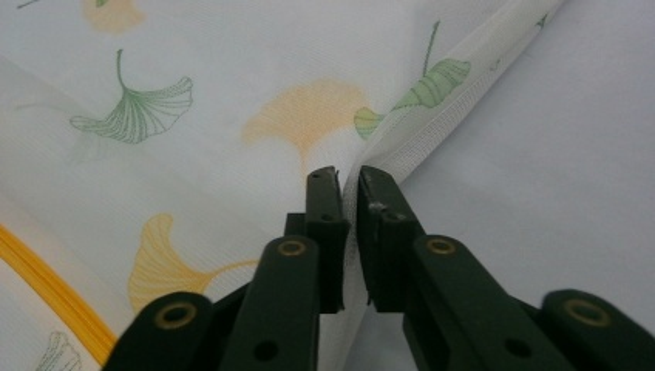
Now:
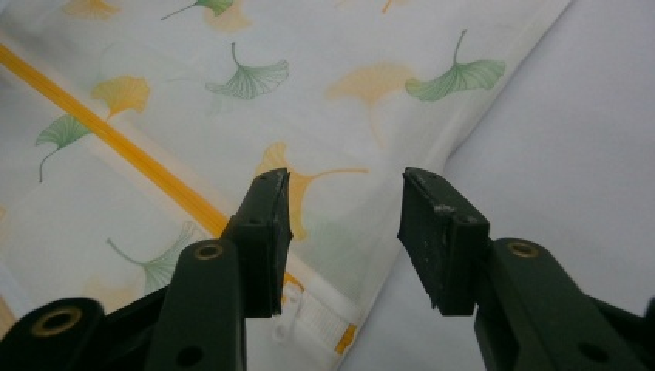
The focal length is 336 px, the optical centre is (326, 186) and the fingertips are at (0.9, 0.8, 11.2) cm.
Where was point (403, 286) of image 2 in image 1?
out of view
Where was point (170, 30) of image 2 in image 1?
[31, 26]
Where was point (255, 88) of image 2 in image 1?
[145, 126]
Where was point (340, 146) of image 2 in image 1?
[256, 220]
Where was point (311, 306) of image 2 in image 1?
out of view
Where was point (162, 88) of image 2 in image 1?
[9, 120]
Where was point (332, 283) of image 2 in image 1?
out of view
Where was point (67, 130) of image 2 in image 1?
out of view
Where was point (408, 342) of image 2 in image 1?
out of view
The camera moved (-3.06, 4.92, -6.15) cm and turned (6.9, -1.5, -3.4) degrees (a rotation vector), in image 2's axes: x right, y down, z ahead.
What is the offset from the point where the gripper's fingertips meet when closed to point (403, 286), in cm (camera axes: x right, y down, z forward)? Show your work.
Same point in image 1: out of view, so can't triangulate
Depth by eye ≈ 14.9 cm
Right of the camera = (x − centre x) × depth / focal length = (403 − 326) × 14.9 / 336 = 3.4 cm
Down from the camera = (y − centre y) × depth / focal length = (286 − 186) × 14.9 / 336 = 4.4 cm
From the fingertips = (right, down, depth) − fingertips = (3.4, 4.4, 14.9) − (0.9, 0.8, 11.2) = (2.5, 3.6, 3.7) cm
Between the fingers? no
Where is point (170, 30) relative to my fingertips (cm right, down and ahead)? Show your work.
Same point in image 1: (31, 26)
Lens distortion: small
Corrected for the turn = (31, 26) rotated by (-6.9, 1.5, 3.4) degrees = (68, 60)
Disparity in x = 68 − 170 = -102 px
Pixels from centre = 68 − 326 = -258 px
Depth = (focal length × move right − pixels from centre × move ahead) / disparity = (336 × (-3.06) − (-258) × (-6.15)) / (-102) = (-1028.16 − 1586.7) / (-102) = -2614.86 / (-102) = 25.6 cm
Right of the camera ≈ -12.0 cm
Down from the camera ≈ -12.1 cm
From the fingertips = (right, down, depth) − fingertips = (-12.0, -12.1, 25.6) − (0.9, 0.8, 11.2) = (-12.9, -12.9, 14.4) cm
Between the fingers? no
